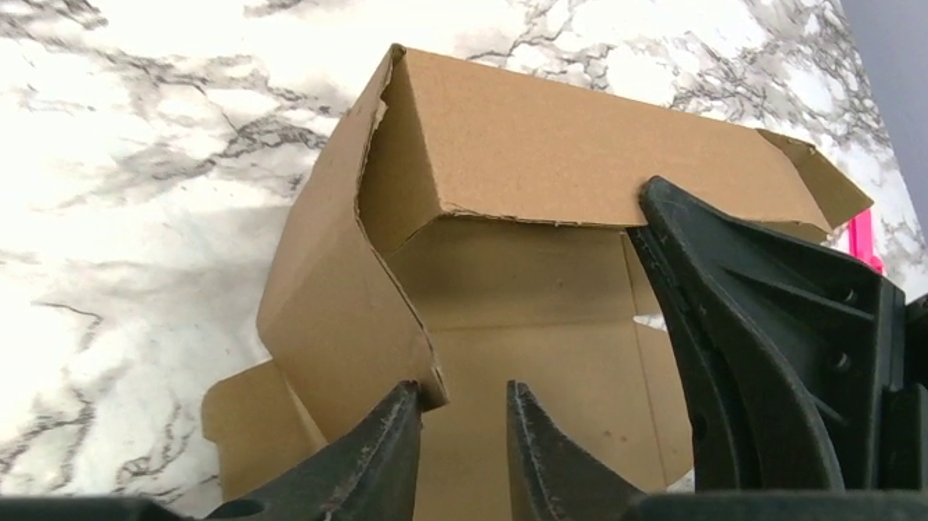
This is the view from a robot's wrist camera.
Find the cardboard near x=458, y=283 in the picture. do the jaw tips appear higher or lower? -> lower
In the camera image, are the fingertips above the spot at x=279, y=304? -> no
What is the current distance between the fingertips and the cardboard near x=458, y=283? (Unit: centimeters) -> 11.6 cm
